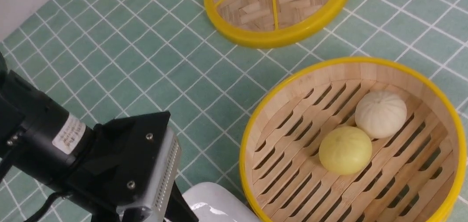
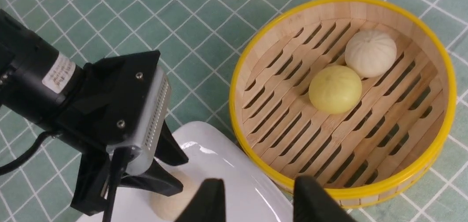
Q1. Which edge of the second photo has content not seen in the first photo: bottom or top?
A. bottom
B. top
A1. A

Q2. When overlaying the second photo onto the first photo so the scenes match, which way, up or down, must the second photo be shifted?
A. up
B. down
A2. B

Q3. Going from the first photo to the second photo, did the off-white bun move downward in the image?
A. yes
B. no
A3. B

